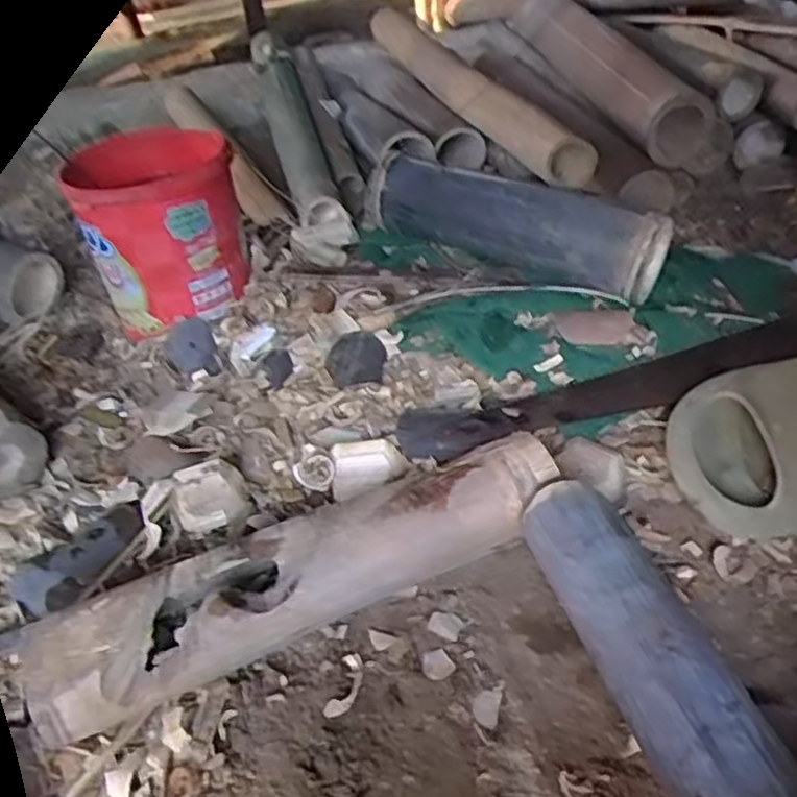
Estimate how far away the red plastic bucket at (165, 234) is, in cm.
69.4
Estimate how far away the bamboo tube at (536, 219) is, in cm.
71.5
